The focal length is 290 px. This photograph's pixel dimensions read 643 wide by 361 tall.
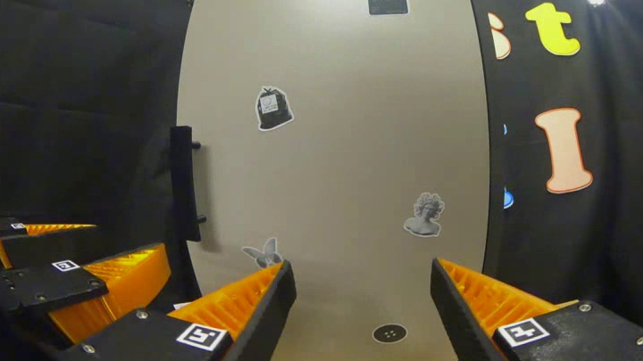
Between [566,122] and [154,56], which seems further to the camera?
[154,56]

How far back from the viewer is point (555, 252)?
1.924 feet

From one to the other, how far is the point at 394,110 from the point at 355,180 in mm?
89

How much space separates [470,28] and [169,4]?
1166 millimetres

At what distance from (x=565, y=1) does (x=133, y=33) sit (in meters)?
1.660

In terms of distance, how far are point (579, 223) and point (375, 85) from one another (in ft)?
2.627

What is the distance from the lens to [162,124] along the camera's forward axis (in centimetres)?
84.6

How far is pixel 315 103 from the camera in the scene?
280 mm

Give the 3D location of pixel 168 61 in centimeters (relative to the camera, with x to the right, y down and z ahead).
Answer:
(-58.8, -46.1, 85.4)

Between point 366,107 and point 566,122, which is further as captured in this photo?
point 566,122

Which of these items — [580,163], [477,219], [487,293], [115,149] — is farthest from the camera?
[115,149]

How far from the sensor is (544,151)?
630 mm

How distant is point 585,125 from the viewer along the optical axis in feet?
1.876

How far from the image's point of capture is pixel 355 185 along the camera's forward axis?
28.4 centimetres

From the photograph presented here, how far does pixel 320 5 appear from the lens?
26.2 centimetres

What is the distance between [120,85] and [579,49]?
1.581 meters

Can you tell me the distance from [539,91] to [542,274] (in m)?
0.642

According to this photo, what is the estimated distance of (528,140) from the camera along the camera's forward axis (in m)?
0.654

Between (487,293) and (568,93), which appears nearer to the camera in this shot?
(487,293)

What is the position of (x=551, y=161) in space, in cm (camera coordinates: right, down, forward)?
(65.3, -3.2, 61.8)

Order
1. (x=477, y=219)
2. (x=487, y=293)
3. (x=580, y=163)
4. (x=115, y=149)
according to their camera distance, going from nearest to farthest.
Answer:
(x=487, y=293) → (x=477, y=219) → (x=580, y=163) → (x=115, y=149)

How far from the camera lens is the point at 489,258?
0.259m

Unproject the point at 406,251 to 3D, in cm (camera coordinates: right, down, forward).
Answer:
(8.7, 8.8, 28.3)
